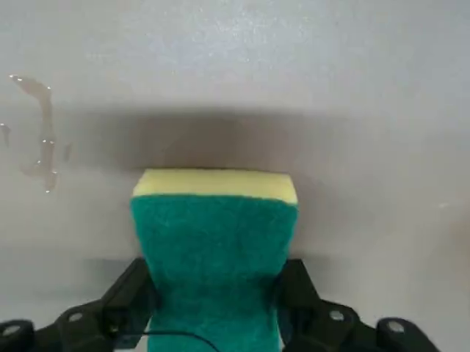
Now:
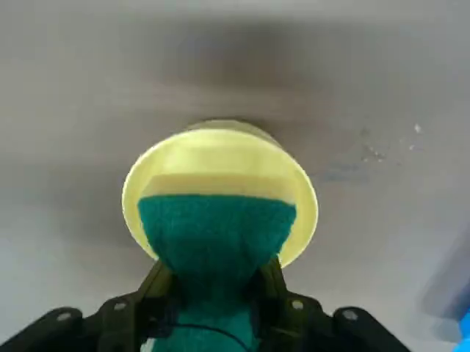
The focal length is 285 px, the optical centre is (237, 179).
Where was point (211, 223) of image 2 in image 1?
moved
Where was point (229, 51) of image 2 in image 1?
out of view
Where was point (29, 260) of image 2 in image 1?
out of view
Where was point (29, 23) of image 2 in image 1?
[455, 103]
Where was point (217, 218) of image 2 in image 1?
moved
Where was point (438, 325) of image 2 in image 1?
out of view
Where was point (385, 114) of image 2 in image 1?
out of view
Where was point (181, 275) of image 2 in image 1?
moved
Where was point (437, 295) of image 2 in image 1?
out of view
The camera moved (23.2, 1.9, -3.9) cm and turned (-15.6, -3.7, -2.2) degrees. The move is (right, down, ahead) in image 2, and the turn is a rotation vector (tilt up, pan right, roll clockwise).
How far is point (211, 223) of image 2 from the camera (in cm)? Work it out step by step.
In image 1: it moved, so can't triangulate
Depth ≈ 11.9 cm
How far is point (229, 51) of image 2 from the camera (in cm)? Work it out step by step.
In image 1: out of view, so can't triangulate
Depth ≈ 16.1 cm
